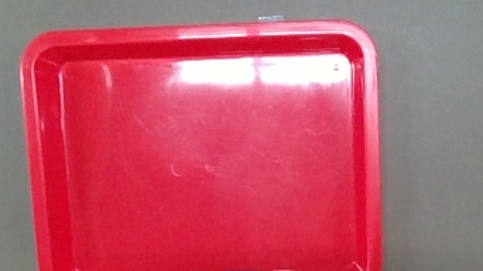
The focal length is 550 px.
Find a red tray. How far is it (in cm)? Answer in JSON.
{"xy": [206, 165], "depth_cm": 54.2}
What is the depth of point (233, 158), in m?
0.541
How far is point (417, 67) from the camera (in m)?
0.531
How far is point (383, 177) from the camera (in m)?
0.544
